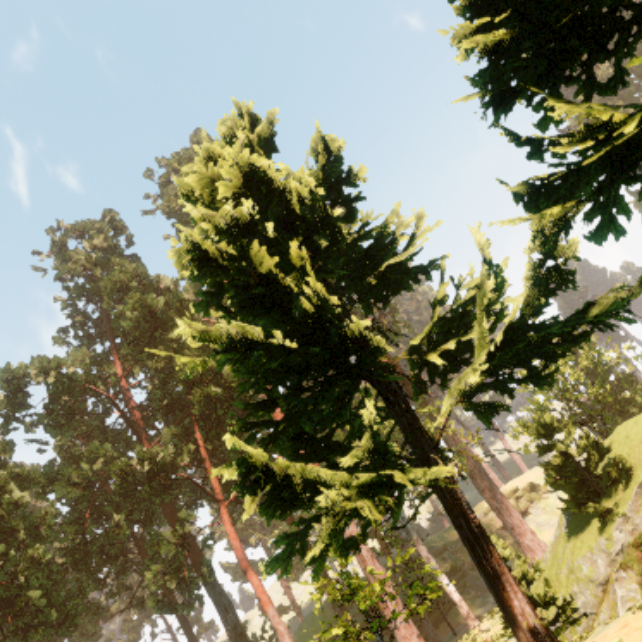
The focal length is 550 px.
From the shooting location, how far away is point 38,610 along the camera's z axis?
24.3m

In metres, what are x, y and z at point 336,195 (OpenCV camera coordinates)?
(0.29, -2.20, 9.61)

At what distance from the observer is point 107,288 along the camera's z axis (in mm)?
36549

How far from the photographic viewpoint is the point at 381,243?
10063 millimetres

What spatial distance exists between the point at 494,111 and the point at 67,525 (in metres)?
29.5

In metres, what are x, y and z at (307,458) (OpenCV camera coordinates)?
(-0.22, 2.44, 9.83)

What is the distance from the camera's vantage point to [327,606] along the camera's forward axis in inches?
1919

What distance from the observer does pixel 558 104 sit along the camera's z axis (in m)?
4.43

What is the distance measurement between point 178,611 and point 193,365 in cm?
2701

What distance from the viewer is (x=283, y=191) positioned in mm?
8145

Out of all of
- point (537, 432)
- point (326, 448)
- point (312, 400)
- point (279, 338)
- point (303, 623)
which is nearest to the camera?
point (279, 338)

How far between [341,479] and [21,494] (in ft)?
82.3

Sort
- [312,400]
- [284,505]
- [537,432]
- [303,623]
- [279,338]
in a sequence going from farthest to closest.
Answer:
[303,623], [537,432], [312,400], [279,338], [284,505]

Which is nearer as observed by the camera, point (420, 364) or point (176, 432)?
point (420, 364)

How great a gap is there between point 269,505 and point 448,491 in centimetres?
278

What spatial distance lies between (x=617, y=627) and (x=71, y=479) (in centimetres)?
2606

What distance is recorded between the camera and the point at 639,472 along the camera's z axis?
18.0 meters

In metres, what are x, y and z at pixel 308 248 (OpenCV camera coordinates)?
(-0.16, -1.10, 8.40)

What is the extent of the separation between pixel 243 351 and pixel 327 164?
13.4ft

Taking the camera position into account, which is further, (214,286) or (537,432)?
(537,432)

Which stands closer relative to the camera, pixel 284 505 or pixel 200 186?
pixel 284 505

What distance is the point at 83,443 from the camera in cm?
3837

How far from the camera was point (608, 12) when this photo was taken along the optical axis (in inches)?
185
